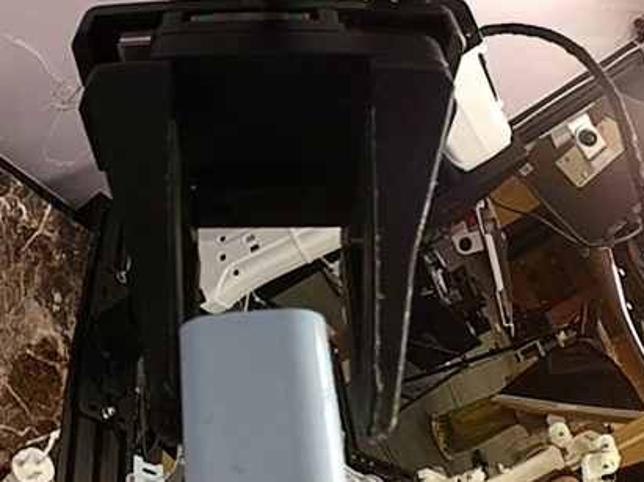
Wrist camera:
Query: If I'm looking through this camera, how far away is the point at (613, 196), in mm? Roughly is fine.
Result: 626mm
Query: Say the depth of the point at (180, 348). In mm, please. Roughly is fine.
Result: 90mm
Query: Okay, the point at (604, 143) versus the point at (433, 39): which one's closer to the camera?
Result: The point at (433, 39)
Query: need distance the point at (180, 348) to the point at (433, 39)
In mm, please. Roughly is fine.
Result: 93mm
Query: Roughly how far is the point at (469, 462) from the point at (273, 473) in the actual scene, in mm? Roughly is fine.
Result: 3947mm
